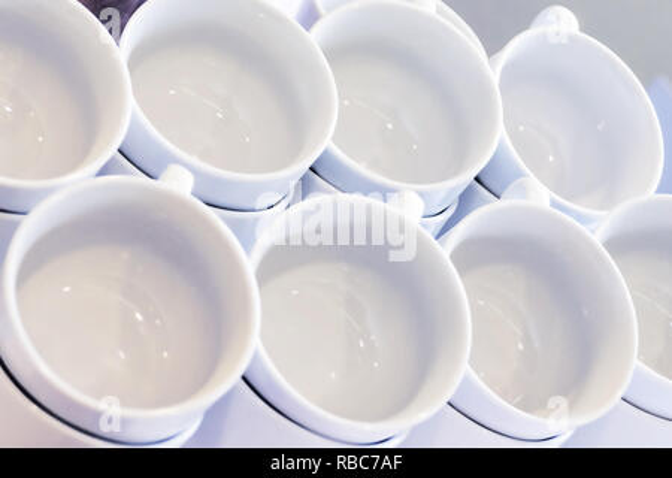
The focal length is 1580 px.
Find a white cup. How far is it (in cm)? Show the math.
Position in the image: (541, 317)
Endpoints: (514, 182), (559, 433)
Size in pixels = sqrt((559 - 514)^2 + (433 - 182)^2) = 255 px
Actual size: about 9.5 cm
Distance from the camera = focal length * actual size / size in pixels = 1580 * 9.5 / 255 = 58.9 cm
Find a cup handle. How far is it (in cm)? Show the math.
Position in the image: (527, 191)
Endpoints: (506, 188), (550, 196)
Size in pixels = sqrt((550 - 506)^2 + (196 - 188)^2) = 45 px
Actual size: about 1.7 cm
Distance from the camera = focal length * actual size / size in pixels = 1580 * 1.7 / 45 = 59.7 cm
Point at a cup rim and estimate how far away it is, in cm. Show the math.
Position in the image: (320, 411)
Endpoints: (323, 196), (392, 435)
Size in pixels = sqrt((392 - 323)^2 + (435 - 196)^2) = 249 px
Actual size: about 8.0 cm
Distance from the camera = focal length * actual size / size in pixels = 1580 * 8.0 / 249 = 50.8 cm
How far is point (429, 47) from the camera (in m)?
0.633
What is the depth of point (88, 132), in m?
0.546
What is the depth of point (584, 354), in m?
0.586
